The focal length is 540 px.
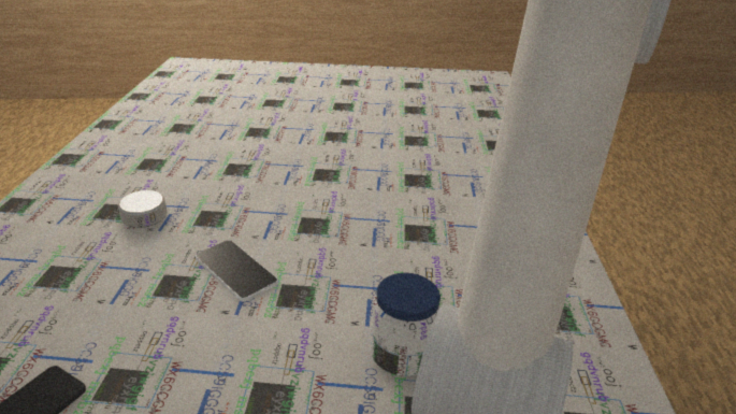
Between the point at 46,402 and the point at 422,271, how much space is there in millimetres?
576

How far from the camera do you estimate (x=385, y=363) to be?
2.347 feet

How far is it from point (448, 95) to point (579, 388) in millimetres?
1058

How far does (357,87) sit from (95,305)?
1.06m

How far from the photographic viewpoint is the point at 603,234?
2.33m

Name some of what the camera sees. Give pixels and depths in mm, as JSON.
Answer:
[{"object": "can", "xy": [142, 209], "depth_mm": 971}, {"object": "jar", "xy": [403, 322], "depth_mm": 671}]

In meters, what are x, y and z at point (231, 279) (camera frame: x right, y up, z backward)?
(-0.221, -0.116, -0.859)

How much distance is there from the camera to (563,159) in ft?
1.30

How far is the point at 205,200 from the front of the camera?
3.513 feet

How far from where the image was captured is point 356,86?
65.08 inches

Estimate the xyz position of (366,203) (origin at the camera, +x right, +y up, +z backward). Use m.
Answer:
(-0.003, 0.006, -1.087)

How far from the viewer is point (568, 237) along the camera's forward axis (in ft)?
1.37

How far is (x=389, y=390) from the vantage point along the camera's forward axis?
0.70 meters

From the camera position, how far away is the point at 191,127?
1363mm

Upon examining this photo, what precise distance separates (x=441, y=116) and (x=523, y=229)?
1097mm
